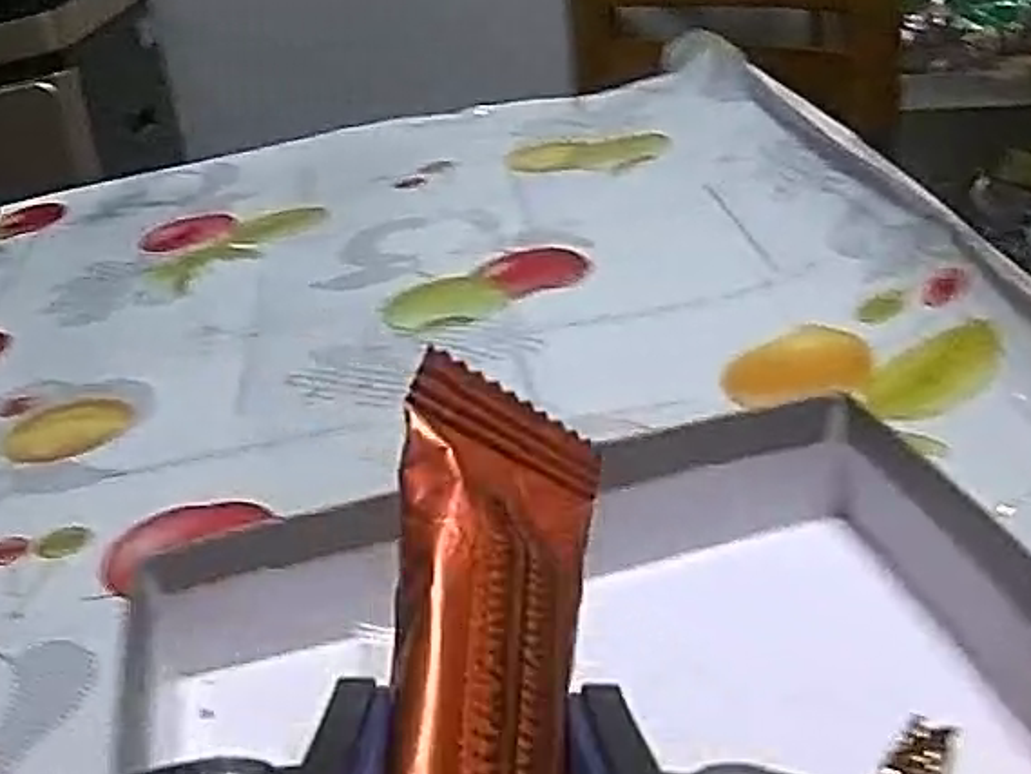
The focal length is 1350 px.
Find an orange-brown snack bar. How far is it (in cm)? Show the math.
Position in the image: (486, 629)
Edge pixels: (392, 716), (565, 730)
Size in pixels = √((565 - 392)² + (730 - 716)²) = 174 px
True size ≈ 1.7 cm
Distance from the camera = focal length · true size / size in pixels = 1350 · 1.7 / 174 = 13.2 cm
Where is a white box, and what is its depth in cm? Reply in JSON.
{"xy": [975, 519], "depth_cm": 29.0}
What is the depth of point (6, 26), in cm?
126.2
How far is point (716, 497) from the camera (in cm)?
35.8
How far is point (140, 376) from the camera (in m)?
0.56
